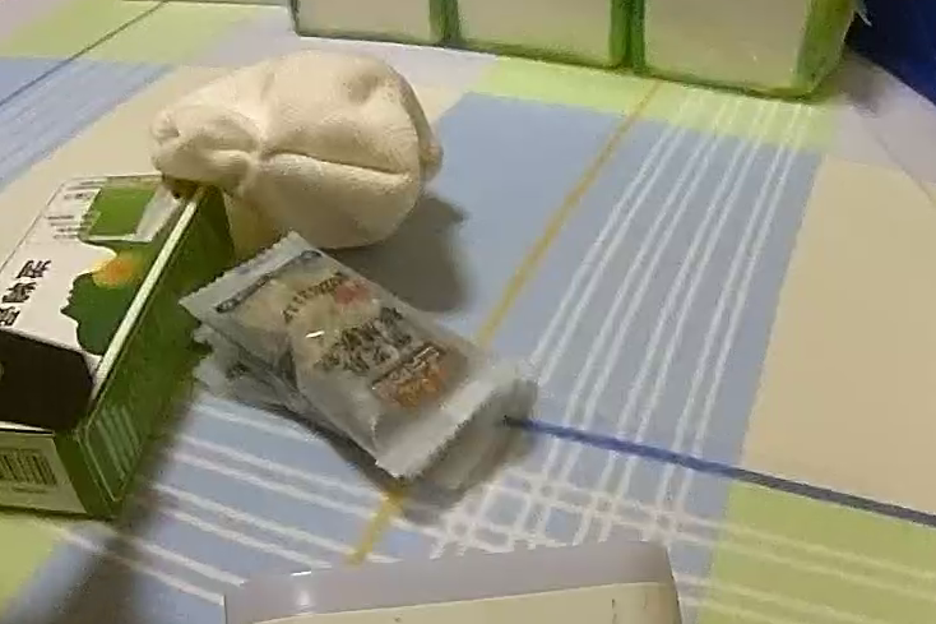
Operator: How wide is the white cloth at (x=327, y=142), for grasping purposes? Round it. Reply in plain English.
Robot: 5 cm, roughly.
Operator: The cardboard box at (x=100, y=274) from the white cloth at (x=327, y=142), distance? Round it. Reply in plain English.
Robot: 7 cm
